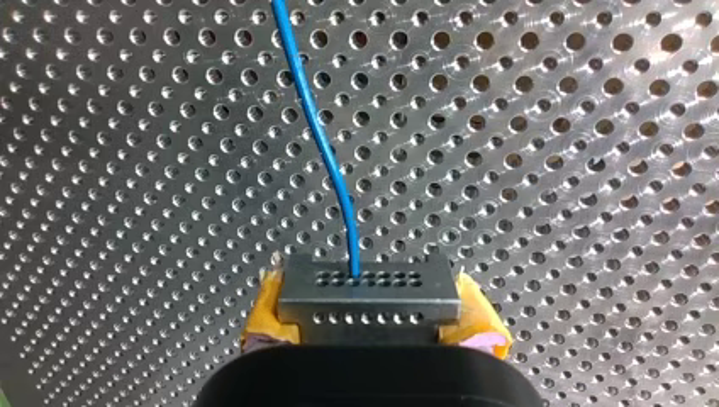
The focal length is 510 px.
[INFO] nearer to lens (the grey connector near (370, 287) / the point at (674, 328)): The grey connector near (370, 287)
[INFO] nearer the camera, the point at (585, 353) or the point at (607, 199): The point at (607, 199)
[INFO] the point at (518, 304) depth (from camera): 0.314m
